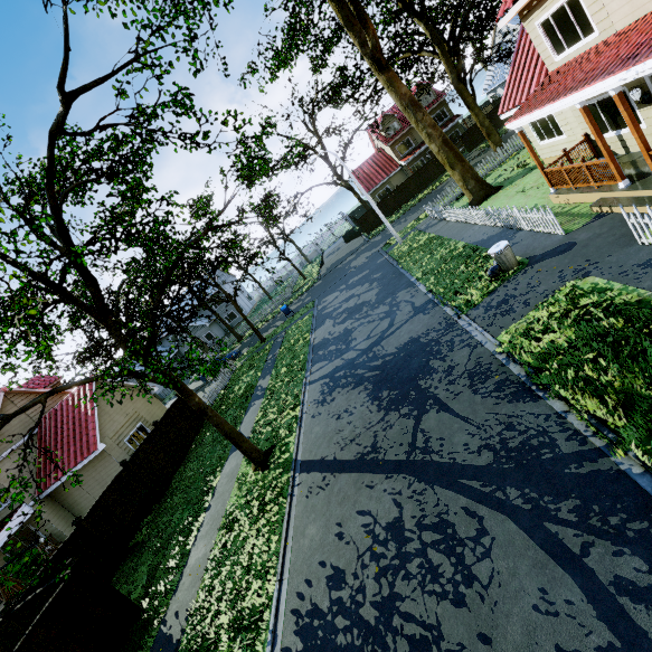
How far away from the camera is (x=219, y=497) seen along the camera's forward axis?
1303 cm

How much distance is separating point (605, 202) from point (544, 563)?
10.3m

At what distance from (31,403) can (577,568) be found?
1161 centimetres

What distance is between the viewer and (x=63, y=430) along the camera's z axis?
21.4 meters

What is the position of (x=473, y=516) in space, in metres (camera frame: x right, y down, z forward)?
(2.51, 3.23, 6.25)

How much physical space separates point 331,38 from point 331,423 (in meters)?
32.9

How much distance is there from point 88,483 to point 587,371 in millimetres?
24676

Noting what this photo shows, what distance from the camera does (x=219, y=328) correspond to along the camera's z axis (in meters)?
54.9

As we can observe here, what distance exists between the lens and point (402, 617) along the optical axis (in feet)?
18.8

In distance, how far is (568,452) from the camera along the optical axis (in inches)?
238

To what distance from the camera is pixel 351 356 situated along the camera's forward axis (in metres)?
15.6

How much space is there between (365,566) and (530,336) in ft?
20.8

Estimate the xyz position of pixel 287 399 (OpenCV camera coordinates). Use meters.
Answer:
(-1.73, 3.31, 16.27)

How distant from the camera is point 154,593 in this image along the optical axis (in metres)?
10.8

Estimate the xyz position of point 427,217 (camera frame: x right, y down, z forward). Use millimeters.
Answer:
(7731, -8302, 27172)

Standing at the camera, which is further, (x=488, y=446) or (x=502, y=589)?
(x=488, y=446)

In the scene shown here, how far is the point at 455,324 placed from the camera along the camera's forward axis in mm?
11799

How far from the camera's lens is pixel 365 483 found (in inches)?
342

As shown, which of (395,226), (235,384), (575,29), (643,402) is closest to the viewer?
(643,402)

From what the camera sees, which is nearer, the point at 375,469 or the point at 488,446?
the point at 488,446

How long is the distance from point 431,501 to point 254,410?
12.4 metres

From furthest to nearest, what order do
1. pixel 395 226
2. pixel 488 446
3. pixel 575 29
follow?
pixel 395 226 → pixel 575 29 → pixel 488 446

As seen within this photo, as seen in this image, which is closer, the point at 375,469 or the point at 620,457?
the point at 620,457
